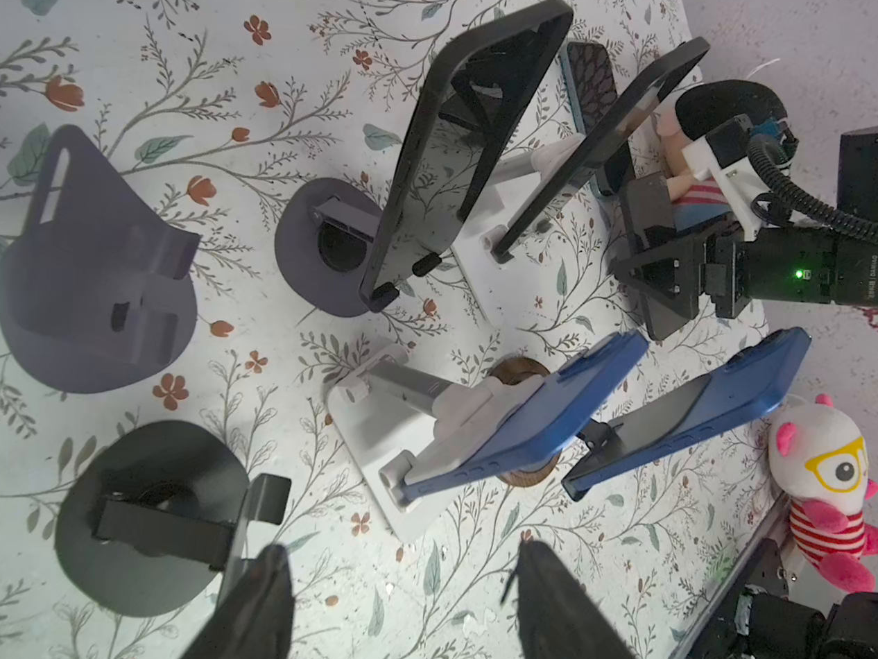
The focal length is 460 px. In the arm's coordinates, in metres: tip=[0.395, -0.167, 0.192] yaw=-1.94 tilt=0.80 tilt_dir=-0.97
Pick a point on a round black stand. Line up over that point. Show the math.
Round black stand: pixel (145, 524)
Going straight down, the gripper lands at: (229, 457)
Error right in the picture ≈ -0.039 m
Error up in the picture ≈ -0.021 m
Picture right, in the arm's axes = (cos(yaw), sin(yaw)) = (cos(-1.94), sin(-1.94)) = (-0.361, -0.933)
Picture up, in the arm's axes = (-sin(yaw), cos(yaw)) = (0.933, -0.361)
Move = error right · picture right + error up · picture up = -0.039 · (-0.361, -0.933) + (-0.021) · (0.933, -0.361) = (-0.006, 0.044) m
New position = tip + move = (0.395, -0.167) + (-0.006, 0.044) = (0.389, -0.123) m
Length of the move = √((-0.006)² + 0.044²) = 0.044 m
Lined up to begin with (within 0.02 m)? 0.044 ≥ 0.02, so no
